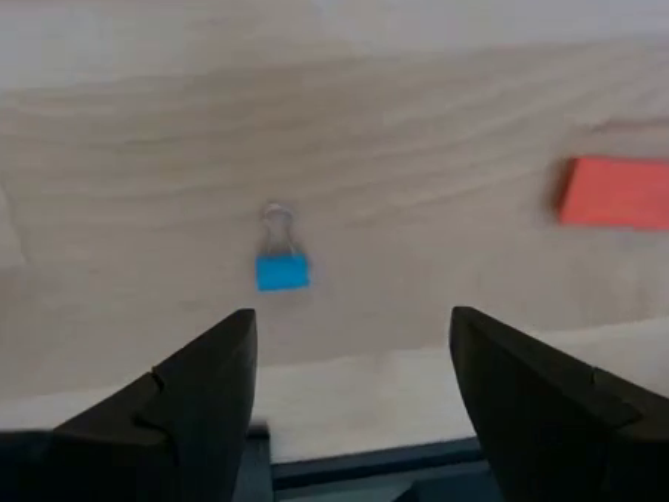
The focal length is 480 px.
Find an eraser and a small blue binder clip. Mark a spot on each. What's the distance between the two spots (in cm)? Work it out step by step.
Eraser: pixel (635, 196), depth ≈ 14.0 cm
Small blue binder clip: pixel (283, 270), depth ≈ 13.8 cm
Gap in the image plane ≈ 10.6 cm
Depth gap = 14.0 - 13.8 = 0.2 cm
Straight-line distance = √(gap in the image plane² + depth gap²) = √(10.6² + 0.2²) = 10.6 cm
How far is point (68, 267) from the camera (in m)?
0.14
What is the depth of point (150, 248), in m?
0.14
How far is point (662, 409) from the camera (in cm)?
6.1
